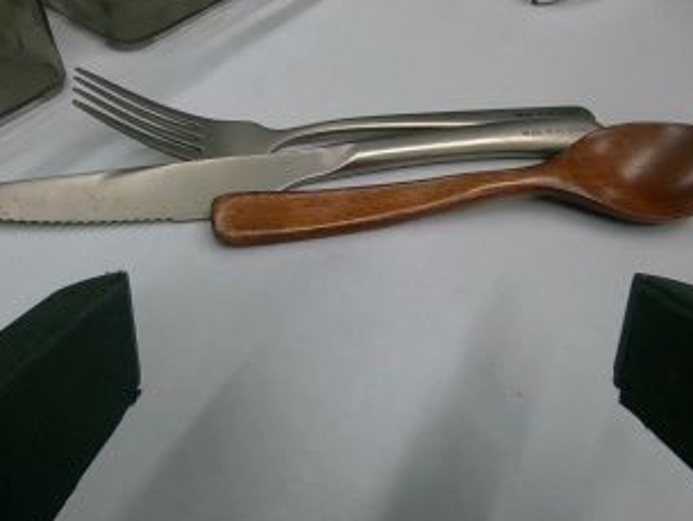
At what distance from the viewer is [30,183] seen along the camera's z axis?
0.460 ft

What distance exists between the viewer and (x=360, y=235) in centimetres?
15.4

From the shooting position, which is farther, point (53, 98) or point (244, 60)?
point (244, 60)

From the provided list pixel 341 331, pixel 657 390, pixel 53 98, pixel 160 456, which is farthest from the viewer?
pixel 53 98

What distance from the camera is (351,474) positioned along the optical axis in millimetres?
113

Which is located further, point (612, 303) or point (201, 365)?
point (612, 303)

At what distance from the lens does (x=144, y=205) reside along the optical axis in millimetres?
145

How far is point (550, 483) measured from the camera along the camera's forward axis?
11.8 cm

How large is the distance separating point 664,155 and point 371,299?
117 millimetres

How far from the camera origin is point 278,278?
0.14 metres

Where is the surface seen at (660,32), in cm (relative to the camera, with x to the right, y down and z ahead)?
(16.6, -12.1, 26.4)

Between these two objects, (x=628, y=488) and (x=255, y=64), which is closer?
(x=628, y=488)

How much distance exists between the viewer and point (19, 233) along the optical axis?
0.448 ft

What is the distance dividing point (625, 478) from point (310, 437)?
0.08 metres

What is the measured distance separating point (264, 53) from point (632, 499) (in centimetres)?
19.5

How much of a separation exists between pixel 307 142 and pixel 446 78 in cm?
7.7

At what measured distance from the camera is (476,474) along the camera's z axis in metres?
0.12

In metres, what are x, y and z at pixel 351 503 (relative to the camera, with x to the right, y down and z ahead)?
(0.001, 0.054, 0.109)

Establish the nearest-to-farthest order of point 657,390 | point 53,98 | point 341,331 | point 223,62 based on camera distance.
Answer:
point 657,390 → point 341,331 → point 53,98 → point 223,62

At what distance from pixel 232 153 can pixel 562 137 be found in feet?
0.40

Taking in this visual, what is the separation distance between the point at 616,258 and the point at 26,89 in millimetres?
203

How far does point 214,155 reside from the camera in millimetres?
159

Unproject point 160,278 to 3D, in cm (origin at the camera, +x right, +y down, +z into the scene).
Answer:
(-5.2, 0.5, 13.5)
